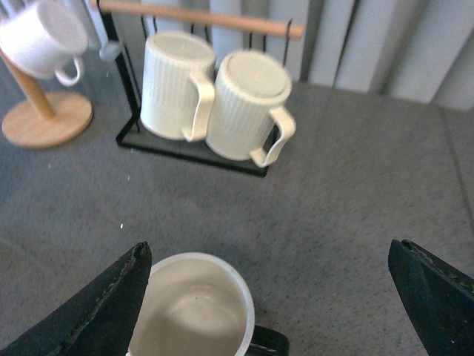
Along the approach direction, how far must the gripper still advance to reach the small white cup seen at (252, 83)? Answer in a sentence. The small white cup seen at (252, 83) lies ahead of the gripper tips, along the gripper axis, by 0.222 metres.
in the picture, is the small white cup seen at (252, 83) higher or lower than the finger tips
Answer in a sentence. The small white cup seen at (252, 83) is higher in the picture.
